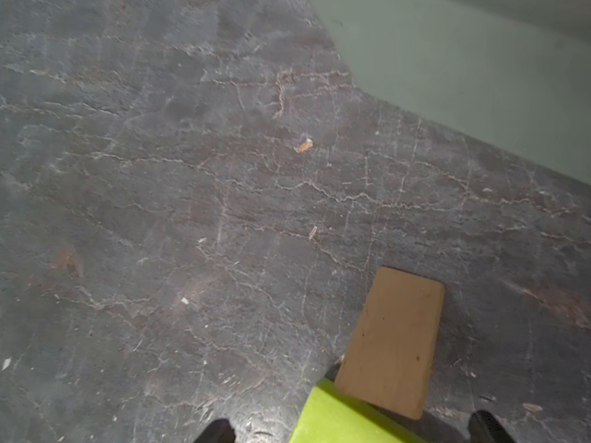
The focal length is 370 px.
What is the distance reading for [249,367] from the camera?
17.0 centimetres

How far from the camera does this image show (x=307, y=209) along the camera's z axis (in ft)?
0.568

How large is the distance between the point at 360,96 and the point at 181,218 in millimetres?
103

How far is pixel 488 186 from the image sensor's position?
0.483ft

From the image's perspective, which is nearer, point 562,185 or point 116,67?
point 562,185

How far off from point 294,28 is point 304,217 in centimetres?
9.0

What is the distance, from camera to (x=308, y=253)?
0.556 ft

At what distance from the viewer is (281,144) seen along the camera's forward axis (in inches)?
7.23

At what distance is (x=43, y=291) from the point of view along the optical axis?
0.217m

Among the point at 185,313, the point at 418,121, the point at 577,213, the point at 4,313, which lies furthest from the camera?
the point at 4,313

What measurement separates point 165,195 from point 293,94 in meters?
0.080

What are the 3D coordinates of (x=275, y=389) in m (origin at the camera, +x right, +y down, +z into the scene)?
(-0.008, 0.069, 0.164)

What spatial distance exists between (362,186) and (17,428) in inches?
8.13

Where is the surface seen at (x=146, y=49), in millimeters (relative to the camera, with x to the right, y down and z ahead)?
(-78, -87, 222)

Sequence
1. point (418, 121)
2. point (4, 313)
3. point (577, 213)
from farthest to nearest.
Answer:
point (4, 313) > point (418, 121) > point (577, 213)

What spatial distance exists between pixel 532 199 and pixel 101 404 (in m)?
0.215

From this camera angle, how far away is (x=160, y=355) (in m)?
0.186

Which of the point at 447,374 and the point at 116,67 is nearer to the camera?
the point at 447,374

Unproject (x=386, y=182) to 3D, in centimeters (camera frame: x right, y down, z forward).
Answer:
(4.1, -1.6, 16.3)

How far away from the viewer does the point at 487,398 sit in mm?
134

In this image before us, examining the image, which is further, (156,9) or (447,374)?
(156,9)

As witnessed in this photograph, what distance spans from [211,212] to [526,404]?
0.515ft

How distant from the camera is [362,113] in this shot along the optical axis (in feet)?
0.564
